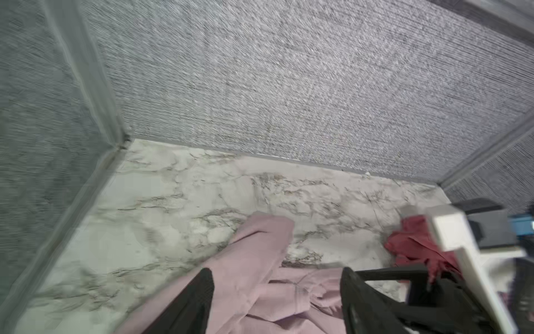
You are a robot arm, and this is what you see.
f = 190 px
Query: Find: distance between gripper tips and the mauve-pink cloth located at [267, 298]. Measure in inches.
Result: 12.1 in
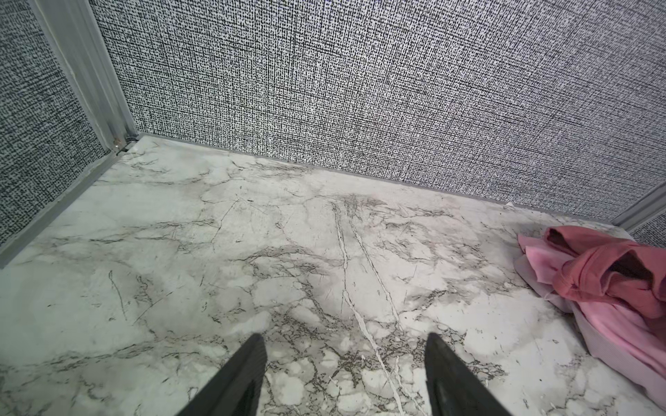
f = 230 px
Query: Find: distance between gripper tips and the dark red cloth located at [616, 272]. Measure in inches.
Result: 17.5 in
